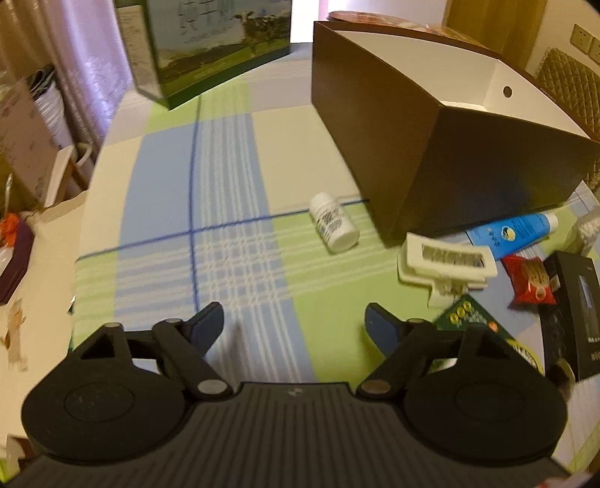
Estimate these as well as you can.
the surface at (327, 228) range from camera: 21 cm.
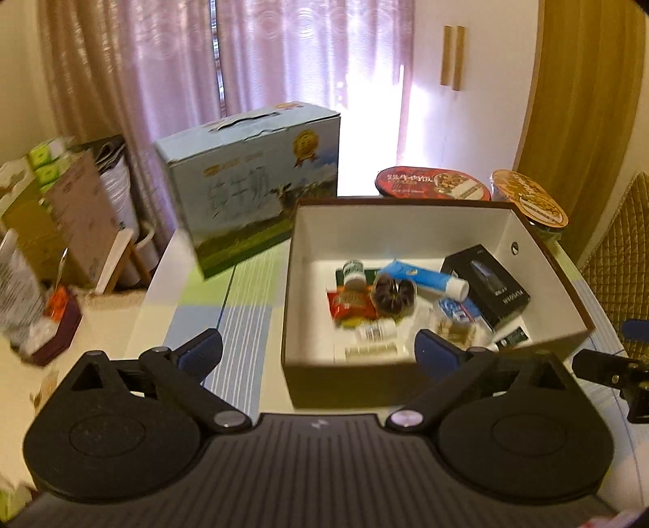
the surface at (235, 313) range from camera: 39 cm.
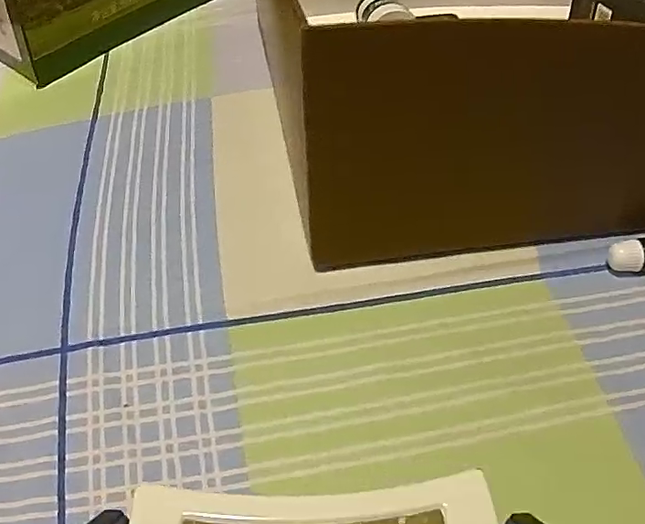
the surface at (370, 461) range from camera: 23 cm.
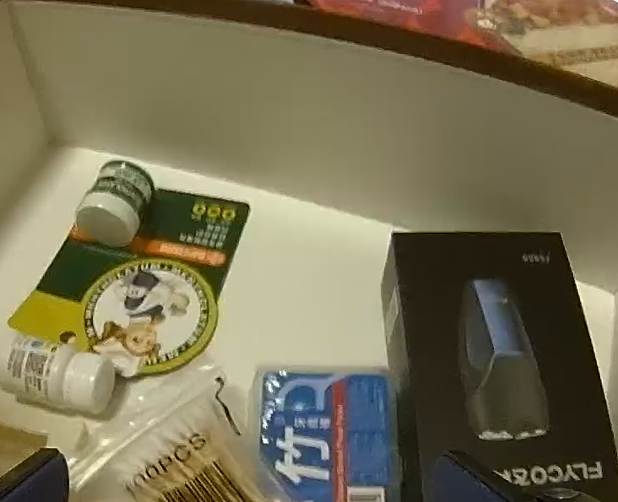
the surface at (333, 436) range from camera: 22 cm.
